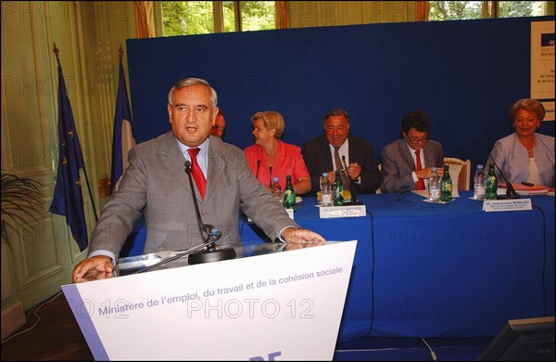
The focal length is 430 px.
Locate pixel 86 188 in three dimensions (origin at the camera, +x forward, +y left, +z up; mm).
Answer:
(4758, 2116, -87)

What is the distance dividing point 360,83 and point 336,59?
1.13 feet

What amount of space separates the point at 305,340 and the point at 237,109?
12.4 feet

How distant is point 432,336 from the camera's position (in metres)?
2.54

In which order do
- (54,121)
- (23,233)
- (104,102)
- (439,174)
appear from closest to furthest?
(439,174) → (23,233) → (54,121) → (104,102)

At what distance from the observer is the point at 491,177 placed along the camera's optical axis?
8.86 feet

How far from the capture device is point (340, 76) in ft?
14.9

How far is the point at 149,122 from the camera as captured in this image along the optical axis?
457cm

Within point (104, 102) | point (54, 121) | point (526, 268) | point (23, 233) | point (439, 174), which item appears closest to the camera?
point (526, 268)

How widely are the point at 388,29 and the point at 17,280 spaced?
4.13 meters

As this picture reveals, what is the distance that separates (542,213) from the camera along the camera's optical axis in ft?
7.88

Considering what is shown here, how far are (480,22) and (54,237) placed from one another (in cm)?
471

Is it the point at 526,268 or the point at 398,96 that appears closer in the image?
the point at 526,268

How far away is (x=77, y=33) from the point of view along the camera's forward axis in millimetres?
4672

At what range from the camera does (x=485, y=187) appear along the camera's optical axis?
108 inches

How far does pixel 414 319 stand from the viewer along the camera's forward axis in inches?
98.5

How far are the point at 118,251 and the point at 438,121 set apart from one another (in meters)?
4.02

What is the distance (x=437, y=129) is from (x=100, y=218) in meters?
3.91

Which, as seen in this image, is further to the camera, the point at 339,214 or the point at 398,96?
the point at 398,96

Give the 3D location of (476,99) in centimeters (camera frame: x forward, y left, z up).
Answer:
(456, -211, 86)

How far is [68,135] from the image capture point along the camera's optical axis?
3.90m

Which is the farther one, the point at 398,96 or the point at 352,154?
the point at 398,96

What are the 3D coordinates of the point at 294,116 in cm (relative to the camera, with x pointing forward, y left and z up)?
(461, -17, 69)
